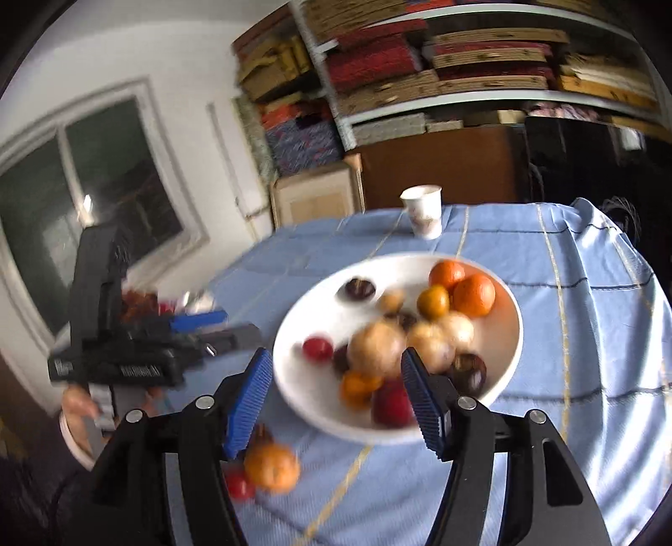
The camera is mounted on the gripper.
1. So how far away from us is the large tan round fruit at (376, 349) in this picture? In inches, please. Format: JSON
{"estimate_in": 6.9}
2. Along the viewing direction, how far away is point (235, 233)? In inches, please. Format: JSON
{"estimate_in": 59.6}
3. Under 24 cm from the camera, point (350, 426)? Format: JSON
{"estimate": true}
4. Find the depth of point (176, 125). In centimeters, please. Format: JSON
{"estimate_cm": 105.9}
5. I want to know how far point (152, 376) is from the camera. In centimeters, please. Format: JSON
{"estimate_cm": 11.1}
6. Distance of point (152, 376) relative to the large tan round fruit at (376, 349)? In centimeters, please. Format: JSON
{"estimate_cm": 14.6}
